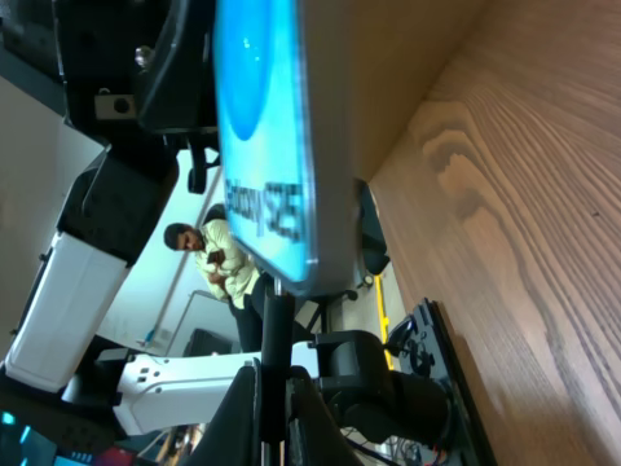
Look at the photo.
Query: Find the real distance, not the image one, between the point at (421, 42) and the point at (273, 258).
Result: 74.4 centimetres.
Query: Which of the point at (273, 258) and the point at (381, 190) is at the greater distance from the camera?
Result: The point at (381, 190).
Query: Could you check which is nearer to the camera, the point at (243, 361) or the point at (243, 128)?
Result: The point at (243, 128).
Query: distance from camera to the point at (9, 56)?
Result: 20.2 centimetres.
